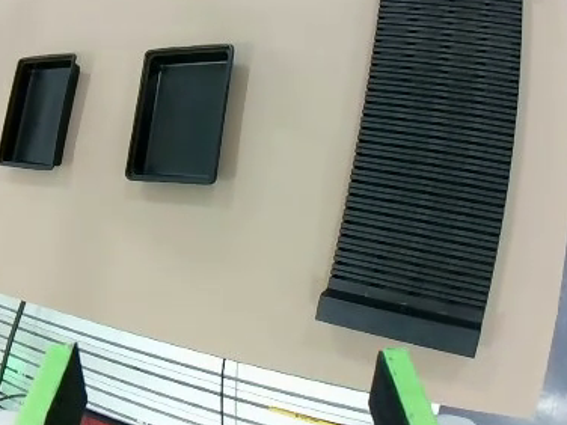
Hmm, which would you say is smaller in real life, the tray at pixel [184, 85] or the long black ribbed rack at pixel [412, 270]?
the tray
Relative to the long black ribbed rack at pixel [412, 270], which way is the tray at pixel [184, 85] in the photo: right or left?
left
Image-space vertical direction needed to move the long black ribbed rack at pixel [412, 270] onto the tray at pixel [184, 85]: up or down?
up
